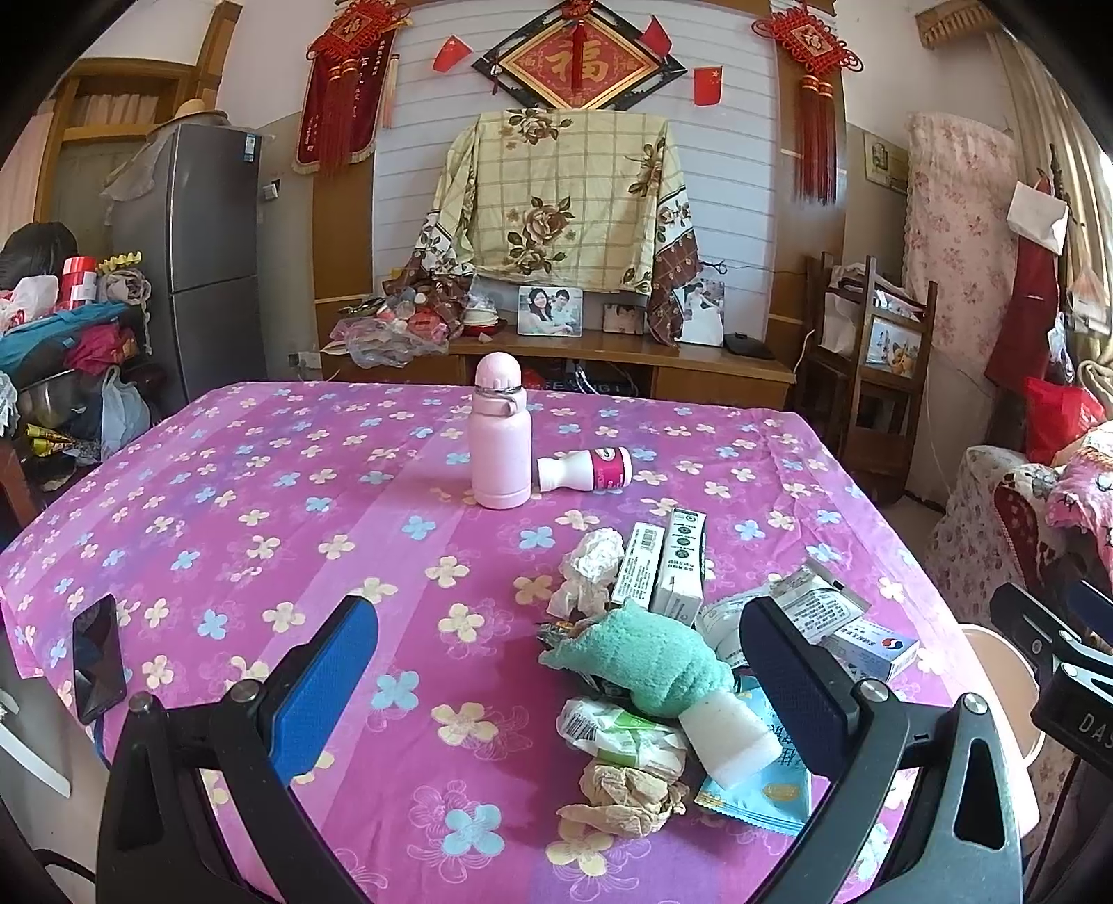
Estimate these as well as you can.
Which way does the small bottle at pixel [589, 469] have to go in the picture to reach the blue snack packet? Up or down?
Down
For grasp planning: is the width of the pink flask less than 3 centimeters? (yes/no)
No
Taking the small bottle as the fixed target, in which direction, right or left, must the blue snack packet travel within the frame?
Left
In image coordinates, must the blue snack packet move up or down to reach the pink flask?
Up
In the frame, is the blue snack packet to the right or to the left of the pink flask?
Right
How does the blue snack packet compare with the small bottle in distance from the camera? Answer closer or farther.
Closer
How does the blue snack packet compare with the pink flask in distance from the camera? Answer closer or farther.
Closer
